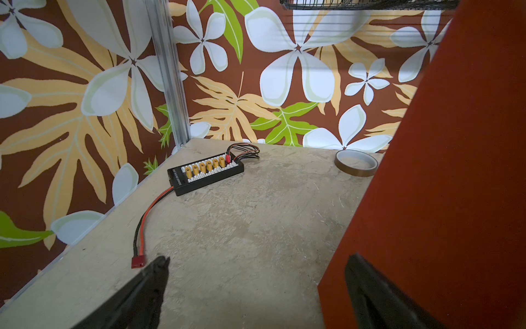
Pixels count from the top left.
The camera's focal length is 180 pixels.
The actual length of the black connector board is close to 11.1 centimetres.
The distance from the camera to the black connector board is 32.9 centimetres.
